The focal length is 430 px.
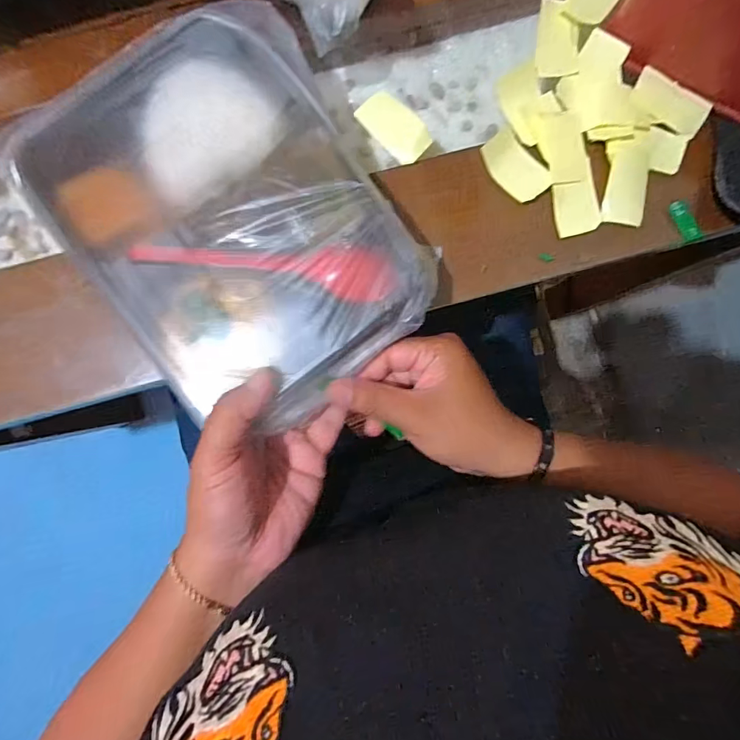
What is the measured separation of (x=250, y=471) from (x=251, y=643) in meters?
0.09

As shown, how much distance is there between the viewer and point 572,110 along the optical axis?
31.0 cm

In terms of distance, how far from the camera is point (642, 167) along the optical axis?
309mm

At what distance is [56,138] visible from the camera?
0.897ft

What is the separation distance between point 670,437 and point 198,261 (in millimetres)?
983

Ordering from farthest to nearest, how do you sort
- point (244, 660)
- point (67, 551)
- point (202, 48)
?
point (67, 551), point (202, 48), point (244, 660)

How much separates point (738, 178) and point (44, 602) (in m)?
2.02

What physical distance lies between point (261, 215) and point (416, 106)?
0.613 feet

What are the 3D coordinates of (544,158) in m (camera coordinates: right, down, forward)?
(0.123, -0.149, 0.307)

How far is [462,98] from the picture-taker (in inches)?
14.17

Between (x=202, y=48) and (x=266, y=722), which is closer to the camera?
(x=266, y=722)

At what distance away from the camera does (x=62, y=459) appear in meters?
1.49

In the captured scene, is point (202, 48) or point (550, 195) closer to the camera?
point (202, 48)

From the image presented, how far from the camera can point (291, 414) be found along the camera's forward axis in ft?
0.87

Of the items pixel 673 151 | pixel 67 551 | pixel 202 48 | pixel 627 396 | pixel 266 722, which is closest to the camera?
pixel 266 722

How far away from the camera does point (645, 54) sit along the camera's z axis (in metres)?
0.30

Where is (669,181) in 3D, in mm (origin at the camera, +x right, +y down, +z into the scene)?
(215, -136, 311)

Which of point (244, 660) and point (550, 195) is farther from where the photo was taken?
point (550, 195)

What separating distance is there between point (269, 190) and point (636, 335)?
0.89m

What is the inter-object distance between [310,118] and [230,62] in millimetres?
57

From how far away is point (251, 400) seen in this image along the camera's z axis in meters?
0.24

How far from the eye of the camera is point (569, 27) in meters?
0.31

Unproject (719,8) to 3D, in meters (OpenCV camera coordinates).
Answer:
(0.206, -0.213, 0.256)
